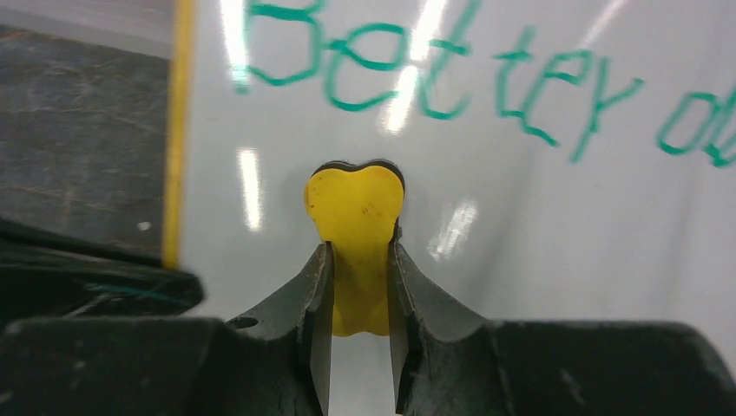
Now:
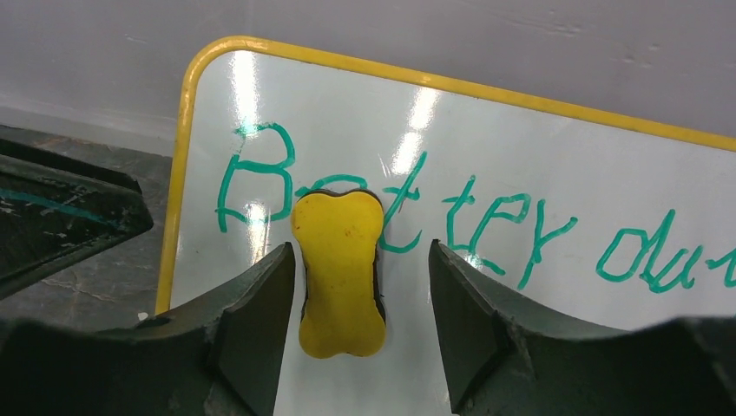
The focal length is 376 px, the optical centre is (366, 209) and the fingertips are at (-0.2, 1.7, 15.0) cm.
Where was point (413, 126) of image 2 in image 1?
out of view
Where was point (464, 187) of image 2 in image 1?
[519, 40]
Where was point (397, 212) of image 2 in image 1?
[443, 70]
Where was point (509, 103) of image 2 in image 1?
out of view
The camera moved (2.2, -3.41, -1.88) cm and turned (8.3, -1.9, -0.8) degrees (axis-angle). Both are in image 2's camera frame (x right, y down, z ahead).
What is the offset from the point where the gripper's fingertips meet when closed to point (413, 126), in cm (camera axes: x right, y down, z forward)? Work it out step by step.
In image 1: out of view, so can't triangulate
Estimated depth ≈ 16.8 cm
Right of the camera = (x - centre x) * depth / focal length = (413 - 366) * 16.8 / 376 = 2.1 cm
Down from the camera = (y - centre y) * depth / focal length = (126 - 209) * 16.8 / 376 = -3.7 cm
From the fingertips = (right, down, depth) - fingertips = (2.1, -3.7, 16.8) - (-0.2, 1.7, 15.0) = (2.3, -5.4, 1.8) cm
Between the fingers? no
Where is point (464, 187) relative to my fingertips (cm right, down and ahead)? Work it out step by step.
In image 1: (519, 40)
Lens distortion: small
With the camera's turn undone = (519, 40) rotated by (-8.3, 1.9, 0.8) degrees = (527, 102)
Parallax in y = 102 - 187 = -85 px
Pixels from centre = 102 - 209 = -107 px
Depth = (focal length * move down - pixels from centre * move ahead) / parallax = (376 * (-3.41) - (-107) * (-1.88)) / (-85) = (-1282.16 - 201.16) / (-85) = -1483.32 / (-85) = 17.5 cm
Right of the camera = (x - centre x) * depth / focal length = (464 - 366) * 17.5 / 376 = 4.6 cm
Down from the camera = (y - centre y) * depth / focal length = (187 - 209) * 17.5 / 376 = -1.0 cm
From the fingertips = (right, down, depth) - fingertips = (4.6, -1.0, 17.5) - (-0.2, 1.7, 15.0) = (4.8, -2.7, 2.5) cm
Between the fingers? no
